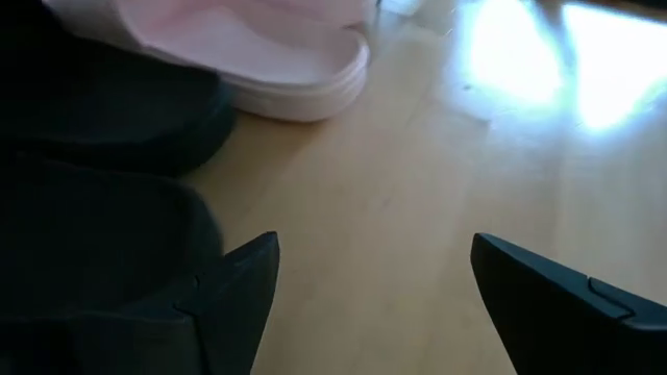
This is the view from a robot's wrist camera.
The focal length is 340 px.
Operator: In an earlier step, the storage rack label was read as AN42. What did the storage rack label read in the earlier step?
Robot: AN42
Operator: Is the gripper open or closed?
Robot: It is open.
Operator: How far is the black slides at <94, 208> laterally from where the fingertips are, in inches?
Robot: Left 4.5in.
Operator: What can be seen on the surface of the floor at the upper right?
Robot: The floor shows bright, glossy reflections of light.
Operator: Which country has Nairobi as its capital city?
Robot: Kenya
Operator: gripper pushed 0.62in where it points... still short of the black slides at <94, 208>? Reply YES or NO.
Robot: YES.
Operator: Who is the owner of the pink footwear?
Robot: The photo cannot show that.
